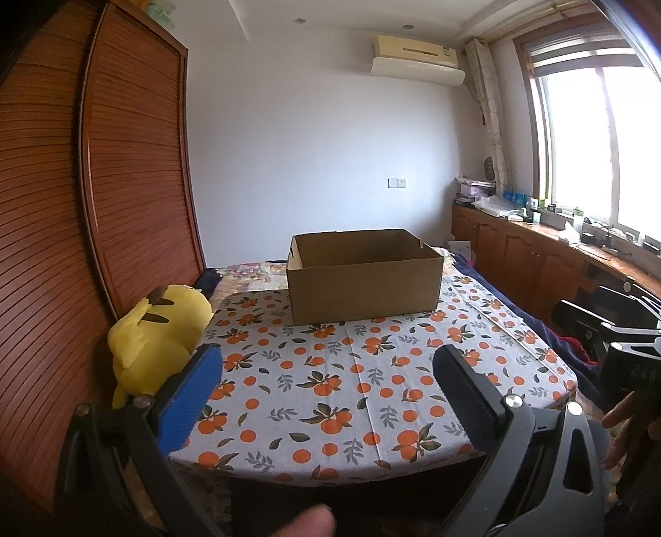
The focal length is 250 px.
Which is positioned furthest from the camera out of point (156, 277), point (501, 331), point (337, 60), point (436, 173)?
point (436, 173)

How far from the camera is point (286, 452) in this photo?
0.797 feet

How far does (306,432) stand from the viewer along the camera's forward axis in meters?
0.27

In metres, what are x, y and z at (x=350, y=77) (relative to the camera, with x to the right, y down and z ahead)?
(0.190, -1.715, 1.719)

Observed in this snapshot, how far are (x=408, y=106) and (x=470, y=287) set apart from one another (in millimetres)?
2020

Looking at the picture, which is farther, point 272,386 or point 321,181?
point 321,181

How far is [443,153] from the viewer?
79.60 inches

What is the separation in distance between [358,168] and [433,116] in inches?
36.16

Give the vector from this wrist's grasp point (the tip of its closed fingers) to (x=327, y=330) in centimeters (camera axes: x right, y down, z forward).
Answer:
(-0.1, 7.3, 34.4)

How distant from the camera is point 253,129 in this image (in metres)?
1.86

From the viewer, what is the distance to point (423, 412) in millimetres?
283

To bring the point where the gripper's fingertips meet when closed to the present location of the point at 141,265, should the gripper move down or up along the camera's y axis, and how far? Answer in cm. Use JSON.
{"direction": "up", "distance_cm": 6.6}

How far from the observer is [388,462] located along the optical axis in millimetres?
223

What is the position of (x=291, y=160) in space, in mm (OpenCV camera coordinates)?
(-318, -971, 2003)

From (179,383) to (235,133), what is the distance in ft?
7.58

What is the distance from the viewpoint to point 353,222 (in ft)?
7.41

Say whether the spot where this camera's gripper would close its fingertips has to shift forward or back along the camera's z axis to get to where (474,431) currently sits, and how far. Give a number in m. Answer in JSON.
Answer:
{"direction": "back", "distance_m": 0.064}

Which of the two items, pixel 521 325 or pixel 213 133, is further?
pixel 213 133

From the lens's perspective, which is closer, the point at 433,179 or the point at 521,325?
the point at 521,325

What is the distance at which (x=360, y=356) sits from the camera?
0.40 metres

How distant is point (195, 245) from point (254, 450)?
1.20 meters

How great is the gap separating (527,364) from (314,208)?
6.766 ft

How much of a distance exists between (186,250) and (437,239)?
219.6 cm

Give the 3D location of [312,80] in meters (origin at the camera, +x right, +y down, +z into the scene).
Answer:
(-0.136, -1.668, 1.715)

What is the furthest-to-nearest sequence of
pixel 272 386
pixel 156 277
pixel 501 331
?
pixel 156 277 → pixel 501 331 → pixel 272 386

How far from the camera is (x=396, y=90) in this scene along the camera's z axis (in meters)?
1.78

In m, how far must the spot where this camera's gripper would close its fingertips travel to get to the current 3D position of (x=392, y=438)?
0.22
